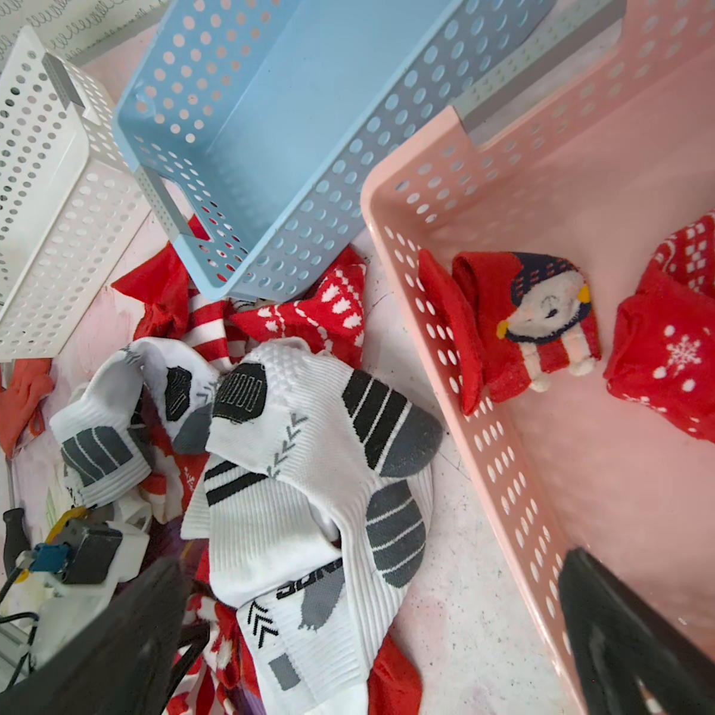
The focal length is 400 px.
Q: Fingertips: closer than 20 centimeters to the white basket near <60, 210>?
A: Nope
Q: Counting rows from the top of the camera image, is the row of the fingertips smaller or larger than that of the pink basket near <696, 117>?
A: The row number is larger for the fingertips.
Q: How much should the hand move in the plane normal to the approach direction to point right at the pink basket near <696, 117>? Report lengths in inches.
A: To center the pink basket near <696, 117> on the tool axis, the gripper moves 7.1 inches right and 3.8 inches up.
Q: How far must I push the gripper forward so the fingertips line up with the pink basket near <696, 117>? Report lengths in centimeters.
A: Around 18.9 centimeters forward.
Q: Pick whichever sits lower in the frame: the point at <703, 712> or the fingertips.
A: In the frame, the point at <703, 712> appears lower than the fingertips.
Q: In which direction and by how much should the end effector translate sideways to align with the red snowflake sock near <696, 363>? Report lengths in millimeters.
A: 149 millimeters right, approximately.
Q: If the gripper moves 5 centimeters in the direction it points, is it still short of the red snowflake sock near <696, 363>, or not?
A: Yep
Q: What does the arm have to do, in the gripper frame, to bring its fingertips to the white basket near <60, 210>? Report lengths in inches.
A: It's 11.4 inches left, 1.2 inches up and 12.8 inches forward.
